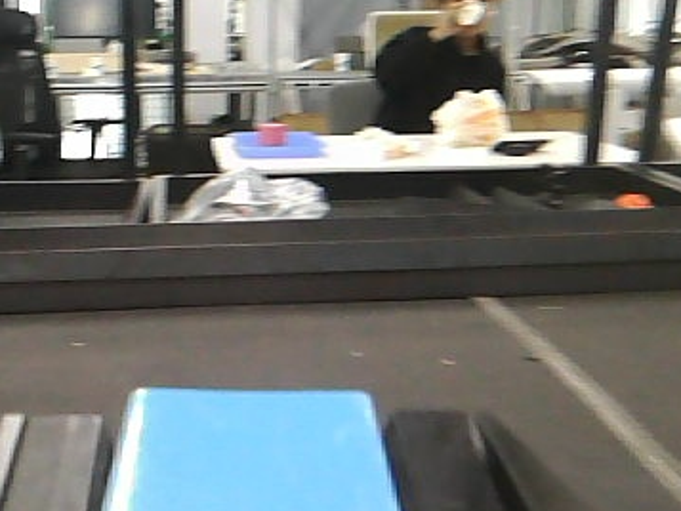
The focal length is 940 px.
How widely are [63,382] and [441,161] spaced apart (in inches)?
58.35

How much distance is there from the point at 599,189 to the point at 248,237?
1016mm

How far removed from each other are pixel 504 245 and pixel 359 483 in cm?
107.5

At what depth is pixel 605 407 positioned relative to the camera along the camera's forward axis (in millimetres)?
879

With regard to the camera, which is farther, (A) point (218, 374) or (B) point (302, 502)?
(A) point (218, 374)

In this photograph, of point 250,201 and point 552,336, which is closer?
point 552,336

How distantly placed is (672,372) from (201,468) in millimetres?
928

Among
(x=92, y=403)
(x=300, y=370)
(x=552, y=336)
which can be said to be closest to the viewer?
(x=92, y=403)

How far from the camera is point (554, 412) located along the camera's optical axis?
0.869 metres

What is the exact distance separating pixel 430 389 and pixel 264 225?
0.499 meters

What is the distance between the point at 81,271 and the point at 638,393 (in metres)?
0.604

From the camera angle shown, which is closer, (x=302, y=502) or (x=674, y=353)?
(x=302, y=502)

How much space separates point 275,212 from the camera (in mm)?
1775

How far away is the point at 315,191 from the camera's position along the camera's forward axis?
182.1 centimetres

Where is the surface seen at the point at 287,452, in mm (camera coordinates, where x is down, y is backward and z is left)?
(20, -97, 5)

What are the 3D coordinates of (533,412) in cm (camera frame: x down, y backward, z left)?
(13.9, -86.8, -16.9)

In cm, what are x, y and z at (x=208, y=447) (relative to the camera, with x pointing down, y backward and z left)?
(1.9, -9.5, 1.3)

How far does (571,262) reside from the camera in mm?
1177

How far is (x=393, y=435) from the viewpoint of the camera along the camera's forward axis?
0.104 m

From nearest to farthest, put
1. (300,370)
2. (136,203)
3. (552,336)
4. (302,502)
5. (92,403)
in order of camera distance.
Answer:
(302,502)
(92,403)
(300,370)
(552,336)
(136,203)

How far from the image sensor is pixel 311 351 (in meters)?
0.984

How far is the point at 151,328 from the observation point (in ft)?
3.409

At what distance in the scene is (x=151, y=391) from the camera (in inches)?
4.25
